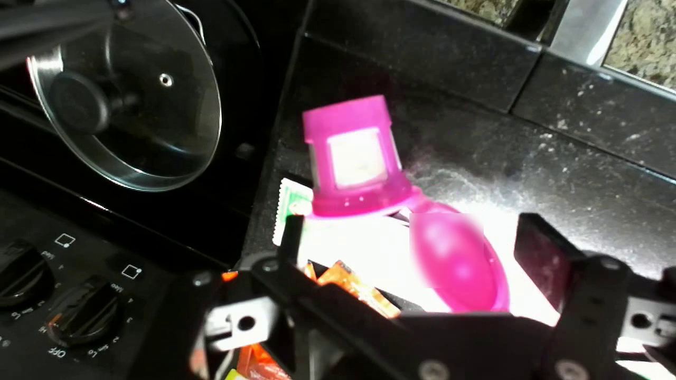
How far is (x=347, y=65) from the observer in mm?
173

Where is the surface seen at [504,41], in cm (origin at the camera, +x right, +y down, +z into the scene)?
(6.5, -6.0, 15.4)

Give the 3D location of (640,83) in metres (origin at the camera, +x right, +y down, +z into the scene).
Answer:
(0.116, -0.042, 0.150)

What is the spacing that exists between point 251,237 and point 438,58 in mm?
144

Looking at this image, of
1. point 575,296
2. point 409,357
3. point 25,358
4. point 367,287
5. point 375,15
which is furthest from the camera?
point 25,358

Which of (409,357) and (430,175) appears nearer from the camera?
(409,357)

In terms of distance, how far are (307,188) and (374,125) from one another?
6.4 centimetres

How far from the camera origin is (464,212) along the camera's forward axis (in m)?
0.189

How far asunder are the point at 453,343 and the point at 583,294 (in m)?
0.037

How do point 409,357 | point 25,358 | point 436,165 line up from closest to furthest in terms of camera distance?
1. point 409,357
2. point 436,165
3. point 25,358

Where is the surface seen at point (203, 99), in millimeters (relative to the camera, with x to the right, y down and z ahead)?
(-120, -81, 341)

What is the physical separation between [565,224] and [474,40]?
93mm

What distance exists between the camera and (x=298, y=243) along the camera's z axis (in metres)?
0.131

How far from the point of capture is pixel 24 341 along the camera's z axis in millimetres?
313

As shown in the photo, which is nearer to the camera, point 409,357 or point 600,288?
point 409,357

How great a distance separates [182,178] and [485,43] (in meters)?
0.326

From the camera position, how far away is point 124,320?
1.115ft

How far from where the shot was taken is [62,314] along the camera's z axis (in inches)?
11.91

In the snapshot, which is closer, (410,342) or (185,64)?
(410,342)

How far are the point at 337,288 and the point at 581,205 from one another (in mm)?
134

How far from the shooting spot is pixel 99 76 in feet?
1.049

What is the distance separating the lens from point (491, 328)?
0.302ft

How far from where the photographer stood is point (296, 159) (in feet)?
0.650
